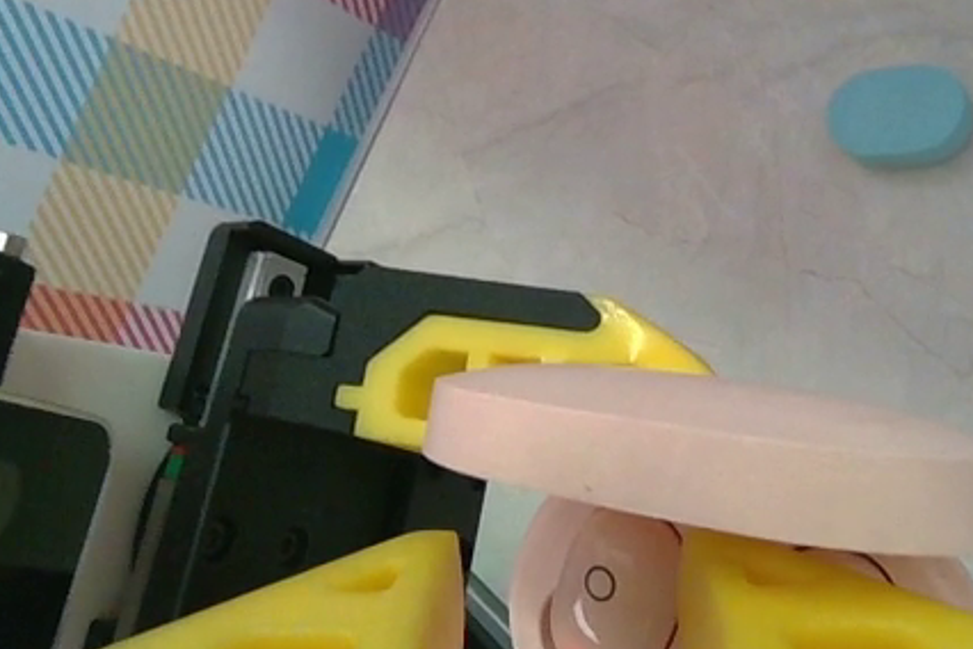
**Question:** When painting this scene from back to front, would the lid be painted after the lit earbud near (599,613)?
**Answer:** yes

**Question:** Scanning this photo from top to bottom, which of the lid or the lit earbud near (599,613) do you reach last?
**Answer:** the lit earbud

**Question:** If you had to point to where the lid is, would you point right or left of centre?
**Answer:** right

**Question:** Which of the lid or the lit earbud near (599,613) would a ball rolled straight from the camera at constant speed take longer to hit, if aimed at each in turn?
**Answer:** the lit earbud

